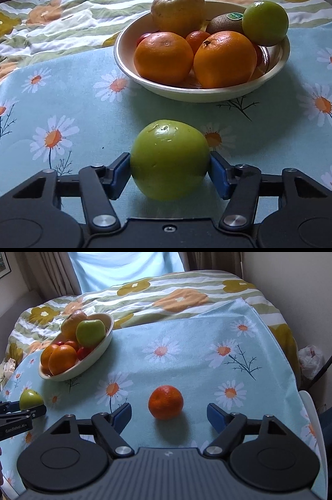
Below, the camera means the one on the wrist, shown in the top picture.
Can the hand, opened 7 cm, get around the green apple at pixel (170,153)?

yes

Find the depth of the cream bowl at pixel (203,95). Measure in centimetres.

Looks like 17.7 cm.

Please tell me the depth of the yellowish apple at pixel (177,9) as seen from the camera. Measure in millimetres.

Around 240 mm.

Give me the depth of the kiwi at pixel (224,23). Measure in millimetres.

I'd say 238 mm.

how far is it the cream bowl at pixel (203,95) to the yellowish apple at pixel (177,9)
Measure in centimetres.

Looks like 12.2 cm.

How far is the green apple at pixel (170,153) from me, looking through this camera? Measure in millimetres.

122 mm.

